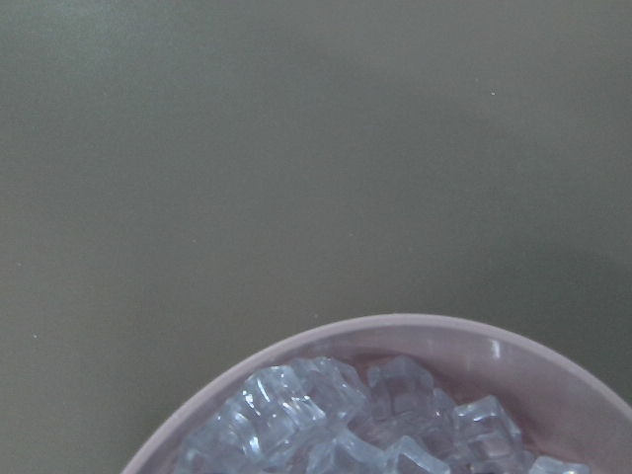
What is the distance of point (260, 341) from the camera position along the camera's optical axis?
23.0cm

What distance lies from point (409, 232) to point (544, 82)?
131 millimetres

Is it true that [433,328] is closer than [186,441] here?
No

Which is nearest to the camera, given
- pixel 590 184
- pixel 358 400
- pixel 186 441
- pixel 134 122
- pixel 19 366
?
pixel 186 441

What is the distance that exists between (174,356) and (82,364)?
1.68 inches

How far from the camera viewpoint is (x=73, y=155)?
0.780ft

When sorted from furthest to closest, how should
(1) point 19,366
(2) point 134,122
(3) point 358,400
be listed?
1. (2) point 134,122
2. (1) point 19,366
3. (3) point 358,400

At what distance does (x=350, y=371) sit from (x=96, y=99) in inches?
7.61

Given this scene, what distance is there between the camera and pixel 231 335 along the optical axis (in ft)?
0.752

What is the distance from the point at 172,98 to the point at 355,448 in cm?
19.8

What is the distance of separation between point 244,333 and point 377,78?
16.2cm

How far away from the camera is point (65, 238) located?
0.752 feet

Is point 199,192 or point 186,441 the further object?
point 199,192

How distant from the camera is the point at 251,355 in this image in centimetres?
22.8

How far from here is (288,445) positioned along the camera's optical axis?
160 millimetres

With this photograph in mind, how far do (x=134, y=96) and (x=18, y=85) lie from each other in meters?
0.060

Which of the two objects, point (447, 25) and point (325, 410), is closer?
point (325, 410)

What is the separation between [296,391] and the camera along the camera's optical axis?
0.161m

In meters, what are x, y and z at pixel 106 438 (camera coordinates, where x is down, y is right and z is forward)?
(0.093, -0.098, 0.213)

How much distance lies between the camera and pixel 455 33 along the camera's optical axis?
0.918ft

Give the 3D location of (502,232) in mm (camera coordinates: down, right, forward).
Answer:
(-4, 104, 258)

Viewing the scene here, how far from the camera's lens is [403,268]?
0.247 metres

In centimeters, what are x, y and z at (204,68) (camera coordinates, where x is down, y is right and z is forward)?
(-9.5, -6.2, 25.6)
